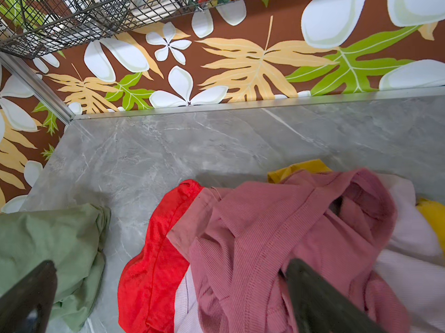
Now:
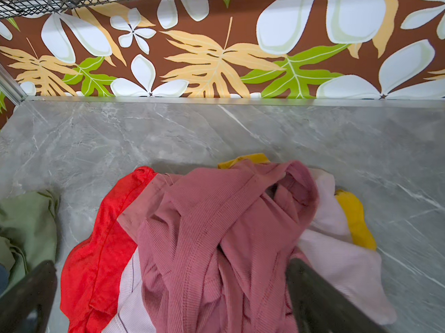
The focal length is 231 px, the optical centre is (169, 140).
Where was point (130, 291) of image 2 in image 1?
[186, 311]
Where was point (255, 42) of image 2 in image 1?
[301, 38]
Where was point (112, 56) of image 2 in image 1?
[149, 70]
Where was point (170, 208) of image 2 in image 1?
[221, 226]
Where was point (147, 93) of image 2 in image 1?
[186, 102]
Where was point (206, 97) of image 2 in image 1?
[248, 101]
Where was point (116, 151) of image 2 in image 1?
[160, 164]
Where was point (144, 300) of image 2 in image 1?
[202, 324]
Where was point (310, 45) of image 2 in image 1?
[368, 32]
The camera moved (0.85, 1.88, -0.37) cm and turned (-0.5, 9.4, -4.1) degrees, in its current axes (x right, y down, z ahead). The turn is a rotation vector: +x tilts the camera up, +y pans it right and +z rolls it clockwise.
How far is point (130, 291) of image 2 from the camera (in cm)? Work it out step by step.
In image 1: (186, 311)
Lens distortion: small, but non-square pixels can throw off triangulation
Depth by eye ≈ 29.7 cm
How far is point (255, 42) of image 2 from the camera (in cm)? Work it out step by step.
In image 1: (301, 38)
Lens distortion: small, but non-square pixels can throw off triangulation
Depth by eye ≈ 44.1 cm
